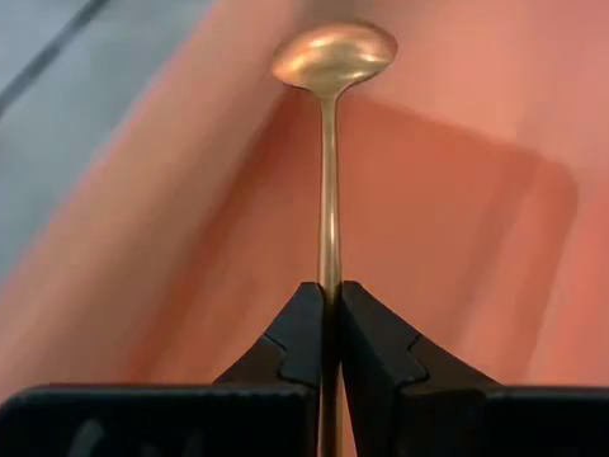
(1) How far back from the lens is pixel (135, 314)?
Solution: 13.4 cm
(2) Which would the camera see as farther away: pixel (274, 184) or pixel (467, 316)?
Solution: pixel (274, 184)
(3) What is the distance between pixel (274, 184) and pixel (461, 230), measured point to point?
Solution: 6.9 cm
